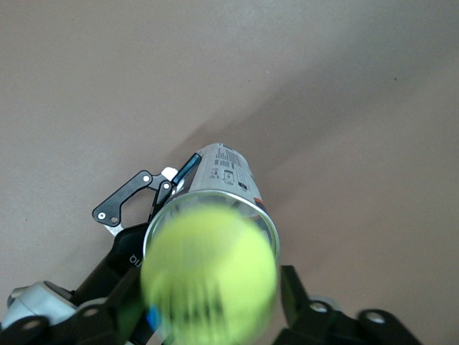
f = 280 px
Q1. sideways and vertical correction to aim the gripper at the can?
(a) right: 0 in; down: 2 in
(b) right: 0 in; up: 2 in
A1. b

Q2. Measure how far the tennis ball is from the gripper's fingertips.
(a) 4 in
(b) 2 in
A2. b

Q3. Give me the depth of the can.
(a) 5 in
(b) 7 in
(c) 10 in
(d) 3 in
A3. b

